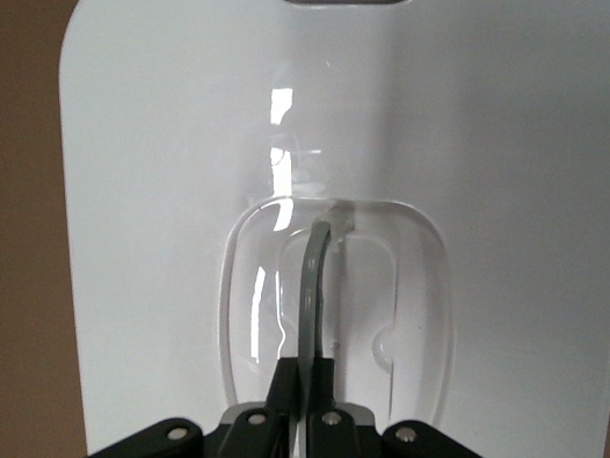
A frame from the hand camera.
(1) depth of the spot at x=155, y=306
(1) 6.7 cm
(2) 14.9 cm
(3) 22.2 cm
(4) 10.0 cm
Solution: 3
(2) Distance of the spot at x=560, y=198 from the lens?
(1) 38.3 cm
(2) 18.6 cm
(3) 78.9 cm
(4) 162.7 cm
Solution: 2
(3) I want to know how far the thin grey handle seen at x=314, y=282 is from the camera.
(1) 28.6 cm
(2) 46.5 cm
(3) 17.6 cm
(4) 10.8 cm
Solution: 3
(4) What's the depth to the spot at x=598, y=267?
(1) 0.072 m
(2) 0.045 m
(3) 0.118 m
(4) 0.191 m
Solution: 4
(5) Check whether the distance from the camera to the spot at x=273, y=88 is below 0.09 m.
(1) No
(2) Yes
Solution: 1
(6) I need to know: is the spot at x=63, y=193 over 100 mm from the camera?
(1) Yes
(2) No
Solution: 1
